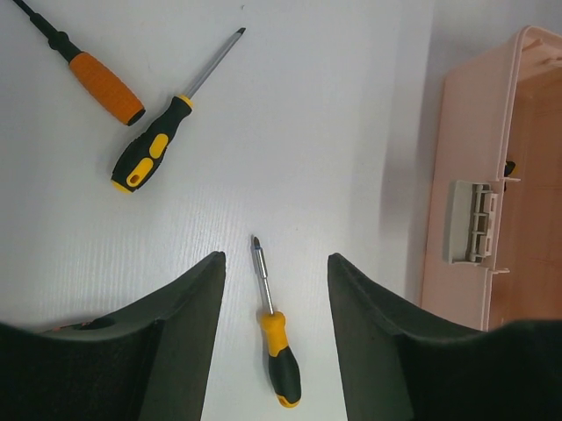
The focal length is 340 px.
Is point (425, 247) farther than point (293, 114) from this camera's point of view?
Yes

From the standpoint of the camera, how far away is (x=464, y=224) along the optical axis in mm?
357

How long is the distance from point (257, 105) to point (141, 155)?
0.431 ft

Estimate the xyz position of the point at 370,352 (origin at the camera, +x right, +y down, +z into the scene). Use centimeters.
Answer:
(2.1, 3.2, 8.0)

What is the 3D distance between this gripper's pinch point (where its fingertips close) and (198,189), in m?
0.211

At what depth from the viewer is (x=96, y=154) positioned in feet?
0.987

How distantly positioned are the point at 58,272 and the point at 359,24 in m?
0.410

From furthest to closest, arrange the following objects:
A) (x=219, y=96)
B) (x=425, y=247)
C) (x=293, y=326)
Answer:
(x=425, y=247)
(x=293, y=326)
(x=219, y=96)

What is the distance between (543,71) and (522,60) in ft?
0.160

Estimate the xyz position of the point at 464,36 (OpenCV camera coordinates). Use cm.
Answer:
(25.1, -24.7, 46.5)

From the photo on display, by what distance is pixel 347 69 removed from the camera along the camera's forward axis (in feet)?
1.297

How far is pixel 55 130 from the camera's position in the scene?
28.7 cm

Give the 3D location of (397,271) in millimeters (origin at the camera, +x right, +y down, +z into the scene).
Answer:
(151, 74, 450)

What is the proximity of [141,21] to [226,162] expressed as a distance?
148 millimetres

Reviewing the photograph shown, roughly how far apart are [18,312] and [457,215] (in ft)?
1.381

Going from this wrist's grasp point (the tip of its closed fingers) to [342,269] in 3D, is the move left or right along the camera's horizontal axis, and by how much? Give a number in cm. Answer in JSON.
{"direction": "right", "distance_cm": 2.4}

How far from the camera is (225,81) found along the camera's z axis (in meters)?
0.341

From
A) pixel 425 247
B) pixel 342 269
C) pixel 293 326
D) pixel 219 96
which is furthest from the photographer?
pixel 425 247

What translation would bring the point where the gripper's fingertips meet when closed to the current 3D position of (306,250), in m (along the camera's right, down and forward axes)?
(0.030, 0.022, 0.244)

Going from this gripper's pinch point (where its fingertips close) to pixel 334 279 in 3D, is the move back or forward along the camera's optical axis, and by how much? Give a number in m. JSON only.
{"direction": "back", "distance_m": 0.020}

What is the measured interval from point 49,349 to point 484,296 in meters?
0.408

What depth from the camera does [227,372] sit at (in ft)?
1.205

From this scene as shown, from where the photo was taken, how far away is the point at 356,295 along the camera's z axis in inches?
3.73

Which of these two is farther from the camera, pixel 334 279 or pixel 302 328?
pixel 302 328

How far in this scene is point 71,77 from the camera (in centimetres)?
28.9

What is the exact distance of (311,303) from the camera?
15.80 inches

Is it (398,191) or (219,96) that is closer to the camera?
(219,96)
